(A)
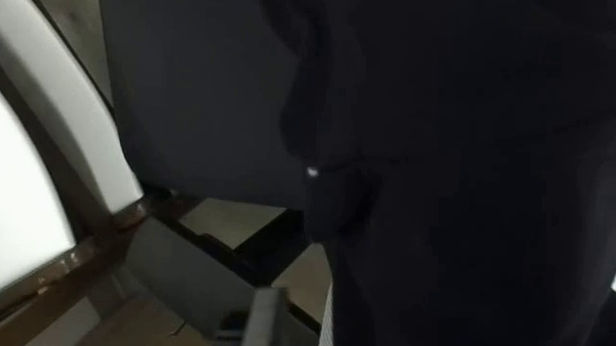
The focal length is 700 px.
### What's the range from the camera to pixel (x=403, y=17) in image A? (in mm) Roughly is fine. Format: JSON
{"result_mm": 151}

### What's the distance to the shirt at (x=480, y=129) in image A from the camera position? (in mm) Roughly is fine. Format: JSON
{"result_mm": 153}

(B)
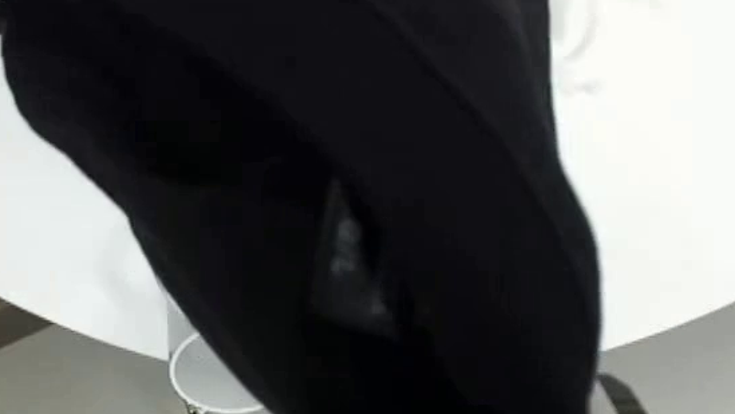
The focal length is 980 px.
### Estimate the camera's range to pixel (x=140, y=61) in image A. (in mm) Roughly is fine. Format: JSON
{"result_mm": 852}

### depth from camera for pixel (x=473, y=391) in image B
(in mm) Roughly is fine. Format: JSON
{"result_mm": 148}

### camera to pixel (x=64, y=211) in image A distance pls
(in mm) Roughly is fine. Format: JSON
{"result_mm": 824}

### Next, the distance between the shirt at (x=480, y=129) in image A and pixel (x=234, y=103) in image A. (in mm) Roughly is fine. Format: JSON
{"result_mm": 674}

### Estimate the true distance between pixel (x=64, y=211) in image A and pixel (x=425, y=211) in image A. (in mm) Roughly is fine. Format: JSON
{"result_mm": 724}

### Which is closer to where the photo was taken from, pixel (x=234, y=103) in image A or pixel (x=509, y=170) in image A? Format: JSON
{"result": "pixel (x=509, y=170) in image A"}

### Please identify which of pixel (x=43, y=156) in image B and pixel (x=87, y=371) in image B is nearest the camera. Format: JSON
{"result": "pixel (x=43, y=156) in image B"}

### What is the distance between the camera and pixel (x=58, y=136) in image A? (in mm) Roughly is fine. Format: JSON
{"result_mm": 943}

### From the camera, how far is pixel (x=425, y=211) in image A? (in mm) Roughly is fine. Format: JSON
{"result_mm": 170}

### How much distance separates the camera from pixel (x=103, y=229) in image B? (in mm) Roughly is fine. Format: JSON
{"result_mm": 632}

